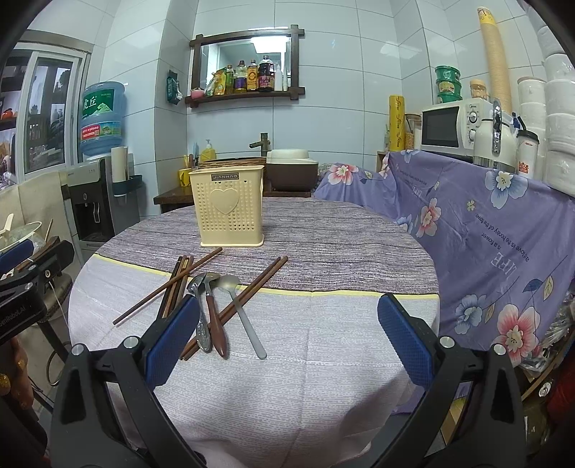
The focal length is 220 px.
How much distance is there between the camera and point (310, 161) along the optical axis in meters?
0.92

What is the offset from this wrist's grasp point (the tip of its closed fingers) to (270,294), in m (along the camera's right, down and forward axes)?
(-0.026, 0.050, 0.171)

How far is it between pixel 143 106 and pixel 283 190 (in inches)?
35.62

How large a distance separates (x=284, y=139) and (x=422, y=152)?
83.7 centimetres

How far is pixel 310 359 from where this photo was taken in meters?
0.19

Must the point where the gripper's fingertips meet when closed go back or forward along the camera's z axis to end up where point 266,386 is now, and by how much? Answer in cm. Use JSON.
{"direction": "forward", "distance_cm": 3.2}

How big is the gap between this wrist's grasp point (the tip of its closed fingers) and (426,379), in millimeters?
91

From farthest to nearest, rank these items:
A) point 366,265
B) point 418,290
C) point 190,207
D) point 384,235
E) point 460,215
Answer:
point 190,207
point 460,215
point 384,235
point 366,265
point 418,290

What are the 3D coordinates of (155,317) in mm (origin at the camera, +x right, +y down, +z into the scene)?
(-174, 112, 237)

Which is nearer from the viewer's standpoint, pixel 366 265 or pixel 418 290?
pixel 418 290

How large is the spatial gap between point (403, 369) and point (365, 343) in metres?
0.05

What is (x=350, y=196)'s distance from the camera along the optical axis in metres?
0.92

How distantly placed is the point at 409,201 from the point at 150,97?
1.42m

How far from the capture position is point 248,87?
1.12 m

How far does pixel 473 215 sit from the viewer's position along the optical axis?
50.5 centimetres

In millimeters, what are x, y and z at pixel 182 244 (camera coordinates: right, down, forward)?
(-234, 27, 449)

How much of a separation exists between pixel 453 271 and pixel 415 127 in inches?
34.38

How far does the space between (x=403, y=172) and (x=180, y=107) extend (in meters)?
1.38

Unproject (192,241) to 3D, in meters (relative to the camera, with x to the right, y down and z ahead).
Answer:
(-0.215, 0.020, 0.466)

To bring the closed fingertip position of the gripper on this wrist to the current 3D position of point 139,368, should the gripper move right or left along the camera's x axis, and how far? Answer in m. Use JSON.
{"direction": "left", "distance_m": 0.053}

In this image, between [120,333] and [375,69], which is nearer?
[120,333]

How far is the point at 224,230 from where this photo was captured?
43.0cm

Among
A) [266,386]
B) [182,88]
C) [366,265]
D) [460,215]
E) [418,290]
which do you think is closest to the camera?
[266,386]

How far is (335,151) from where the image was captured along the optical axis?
4.430ft

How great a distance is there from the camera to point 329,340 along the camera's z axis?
0.22 meters

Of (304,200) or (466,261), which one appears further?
(304,200)

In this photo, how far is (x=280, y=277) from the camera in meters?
0.34
